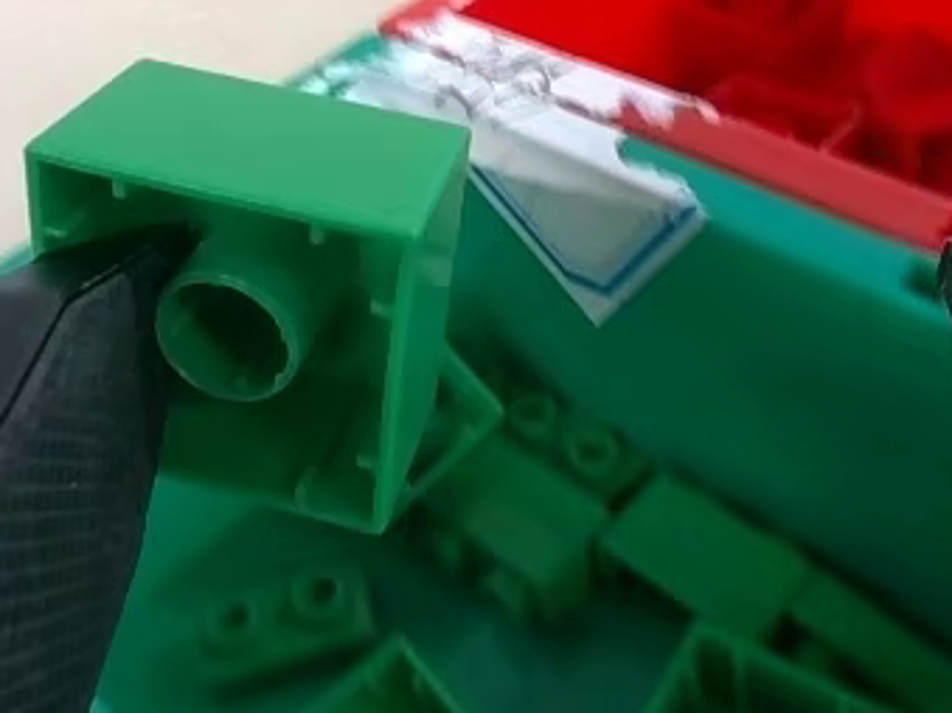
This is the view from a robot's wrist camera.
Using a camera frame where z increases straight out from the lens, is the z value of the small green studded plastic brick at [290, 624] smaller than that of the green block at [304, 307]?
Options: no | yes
no
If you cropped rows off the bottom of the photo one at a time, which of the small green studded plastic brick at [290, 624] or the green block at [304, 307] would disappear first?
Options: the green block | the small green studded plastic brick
the small green studded plastic brick
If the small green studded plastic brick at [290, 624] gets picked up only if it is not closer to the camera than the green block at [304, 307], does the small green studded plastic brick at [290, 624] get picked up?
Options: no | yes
yes
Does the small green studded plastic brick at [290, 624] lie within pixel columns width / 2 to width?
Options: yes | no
no
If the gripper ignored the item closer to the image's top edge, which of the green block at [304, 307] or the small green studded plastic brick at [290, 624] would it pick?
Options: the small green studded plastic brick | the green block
the small green studded plastic brick
